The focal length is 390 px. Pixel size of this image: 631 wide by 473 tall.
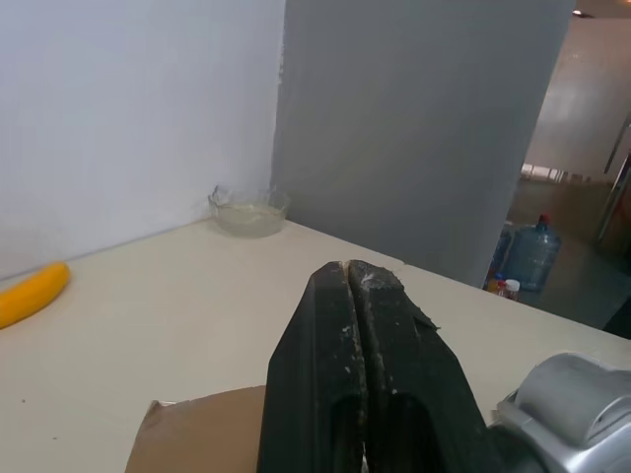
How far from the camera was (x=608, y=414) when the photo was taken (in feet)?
0.595

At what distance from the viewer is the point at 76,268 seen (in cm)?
63.1

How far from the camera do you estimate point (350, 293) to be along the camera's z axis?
8.0 centimetres

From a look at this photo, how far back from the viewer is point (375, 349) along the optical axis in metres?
0.064

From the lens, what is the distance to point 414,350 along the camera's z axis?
64 mm

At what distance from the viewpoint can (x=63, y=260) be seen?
65.6 cm

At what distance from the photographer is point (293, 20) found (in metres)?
0.919

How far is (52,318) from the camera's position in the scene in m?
0.500

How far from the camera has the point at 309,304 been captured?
7.8 centimetres

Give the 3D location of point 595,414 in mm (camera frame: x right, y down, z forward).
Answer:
(127, 81, 181)

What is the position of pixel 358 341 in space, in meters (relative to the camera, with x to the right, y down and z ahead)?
(0.007, 0.018, 0.067)

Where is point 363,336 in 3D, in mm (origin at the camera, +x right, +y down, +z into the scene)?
(8, 17, 69)
